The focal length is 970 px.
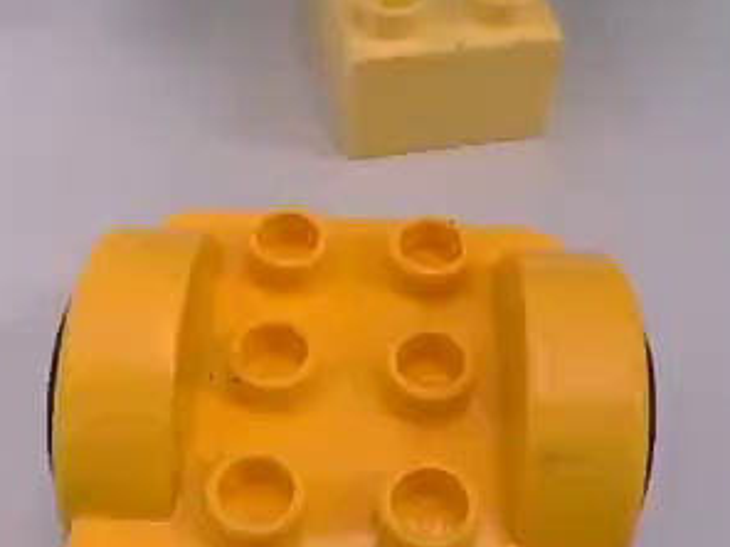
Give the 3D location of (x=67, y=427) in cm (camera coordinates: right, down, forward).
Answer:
(-2.8, 1.4, 8.8)

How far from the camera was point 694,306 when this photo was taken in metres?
0.14

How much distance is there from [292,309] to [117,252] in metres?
0.02

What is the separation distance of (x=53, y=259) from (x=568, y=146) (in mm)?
81

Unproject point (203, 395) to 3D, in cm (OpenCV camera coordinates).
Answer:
(-1.7, 1.3, 9.8)

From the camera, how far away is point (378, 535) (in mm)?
87

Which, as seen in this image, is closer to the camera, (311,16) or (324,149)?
(324,149)

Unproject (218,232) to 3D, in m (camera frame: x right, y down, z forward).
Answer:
(-0.017, -0.005, 0.112)

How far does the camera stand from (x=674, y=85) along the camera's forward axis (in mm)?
167

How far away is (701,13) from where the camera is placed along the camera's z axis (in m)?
0.18

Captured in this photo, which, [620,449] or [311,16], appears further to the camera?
[311,16]

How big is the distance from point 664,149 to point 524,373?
0.261 feet

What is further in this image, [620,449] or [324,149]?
[324,149]

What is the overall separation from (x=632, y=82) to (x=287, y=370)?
95 mm

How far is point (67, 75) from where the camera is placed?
0.16 meters

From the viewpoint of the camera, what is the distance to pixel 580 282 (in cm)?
9.7

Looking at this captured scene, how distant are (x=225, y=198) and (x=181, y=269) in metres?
0.05

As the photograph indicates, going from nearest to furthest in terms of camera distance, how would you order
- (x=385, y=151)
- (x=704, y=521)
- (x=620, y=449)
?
(x=620, y=449) < (x=704, y=521) < (x=385, y=151)

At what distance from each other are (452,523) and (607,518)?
0.01m

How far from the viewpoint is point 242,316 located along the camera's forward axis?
104 millimetres

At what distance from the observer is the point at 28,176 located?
147 millimetres

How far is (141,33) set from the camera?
0.561 feet

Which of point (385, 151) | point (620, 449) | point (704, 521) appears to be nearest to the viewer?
point (620, 449)
